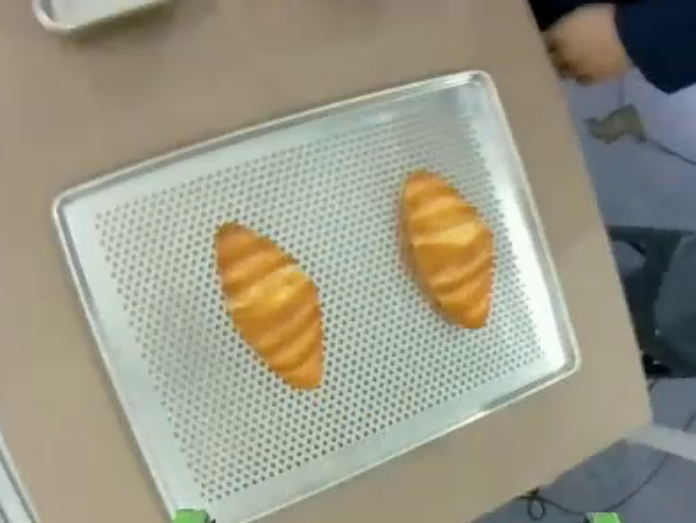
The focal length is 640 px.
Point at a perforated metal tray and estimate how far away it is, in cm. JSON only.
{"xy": [235, 444], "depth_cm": 51.9}
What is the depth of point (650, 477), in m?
1.759
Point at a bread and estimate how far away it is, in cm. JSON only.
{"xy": [271, 294], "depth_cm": 47.8}
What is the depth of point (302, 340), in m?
0.496
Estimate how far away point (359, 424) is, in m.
0.554
